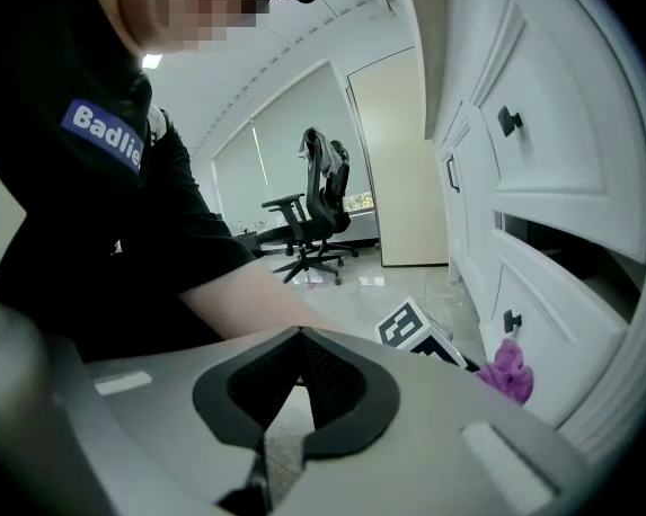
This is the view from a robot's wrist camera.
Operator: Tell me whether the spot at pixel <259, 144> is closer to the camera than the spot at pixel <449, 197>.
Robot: no
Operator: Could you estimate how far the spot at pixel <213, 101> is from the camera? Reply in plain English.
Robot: About 1.92 m from the camera.
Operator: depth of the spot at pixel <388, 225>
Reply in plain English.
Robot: Roughly 1.22 m.
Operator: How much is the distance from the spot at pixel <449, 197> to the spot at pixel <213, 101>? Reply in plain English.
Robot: They're about 3.70 m apart.
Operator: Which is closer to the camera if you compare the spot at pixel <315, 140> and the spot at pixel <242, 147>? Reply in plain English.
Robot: The spot at pixel <315, 140> is in front.
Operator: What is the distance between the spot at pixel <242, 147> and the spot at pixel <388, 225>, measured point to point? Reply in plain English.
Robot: roughly 3.26 m
